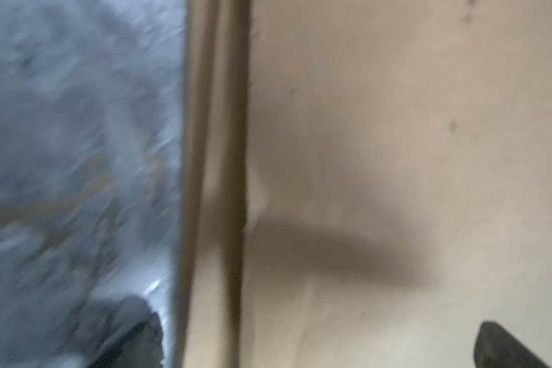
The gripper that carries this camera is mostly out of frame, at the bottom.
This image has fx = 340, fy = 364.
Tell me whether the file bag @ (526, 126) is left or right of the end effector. Right, that's it.
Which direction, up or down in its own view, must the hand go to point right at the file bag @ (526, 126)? Up, toward the file bag @ (526, 126).
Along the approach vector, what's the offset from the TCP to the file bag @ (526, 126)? 2 inches or so.
